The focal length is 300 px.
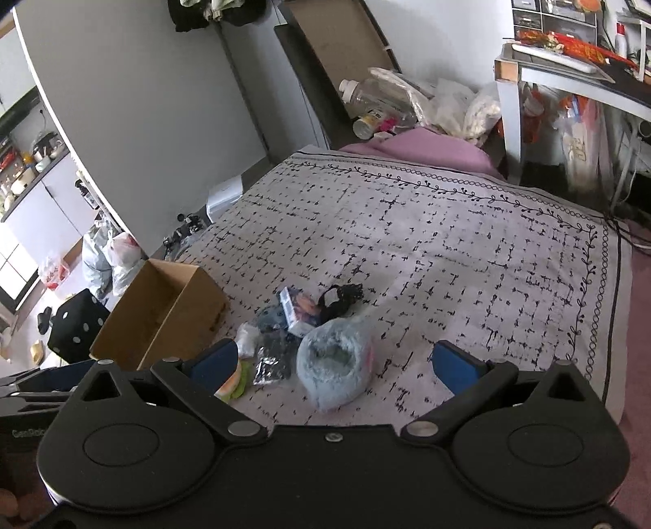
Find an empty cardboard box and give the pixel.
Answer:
(163, 313)

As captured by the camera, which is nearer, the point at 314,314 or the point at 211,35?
the point at 314,314

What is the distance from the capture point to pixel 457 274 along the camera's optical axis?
379 millimetres

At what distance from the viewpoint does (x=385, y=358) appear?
0.33m

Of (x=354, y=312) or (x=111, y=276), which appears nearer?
(x=354, y=312)

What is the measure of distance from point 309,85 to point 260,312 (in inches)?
23.99

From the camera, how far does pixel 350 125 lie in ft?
2.57

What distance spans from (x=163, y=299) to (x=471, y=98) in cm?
89.4

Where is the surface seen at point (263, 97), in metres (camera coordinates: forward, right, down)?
(1.383, -0.375, -0.894)

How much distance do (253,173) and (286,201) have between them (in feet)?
4.04

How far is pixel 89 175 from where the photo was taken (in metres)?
0.97

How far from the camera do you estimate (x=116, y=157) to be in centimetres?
104.3

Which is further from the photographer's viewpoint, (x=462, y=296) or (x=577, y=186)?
(x=577, y=186)

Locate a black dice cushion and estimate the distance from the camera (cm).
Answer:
(77,326), 92.2 cm

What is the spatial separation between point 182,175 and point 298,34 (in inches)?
39.83

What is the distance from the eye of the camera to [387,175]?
55.7cm

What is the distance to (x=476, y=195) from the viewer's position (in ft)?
1.51

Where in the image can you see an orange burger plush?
(233, 383)

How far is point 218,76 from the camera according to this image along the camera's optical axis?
1.27 m

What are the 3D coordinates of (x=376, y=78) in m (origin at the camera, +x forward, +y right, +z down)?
(0.649, 0.105, -0.473)
